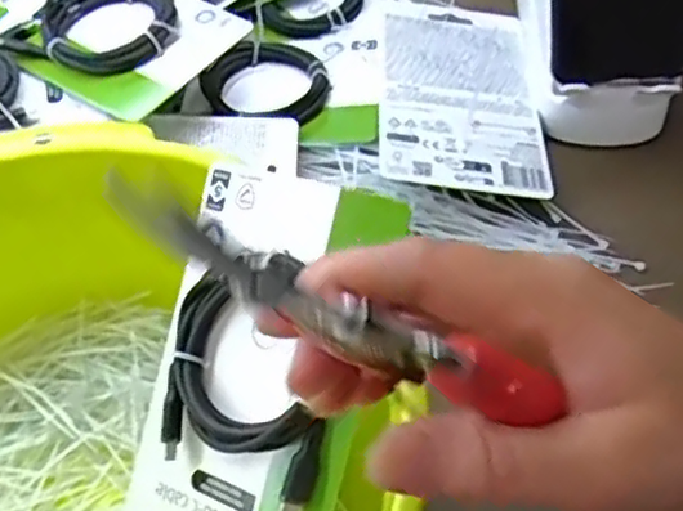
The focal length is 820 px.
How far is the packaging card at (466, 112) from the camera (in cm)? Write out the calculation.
Edges: (462, 10), (462, 191)
True size: about 11.3 cm
Size in pixels = 191 - 10 = 181 px
Distance = focal length * true size / size in pixels = 820 * 11.3 / 181 = 51.2 cm
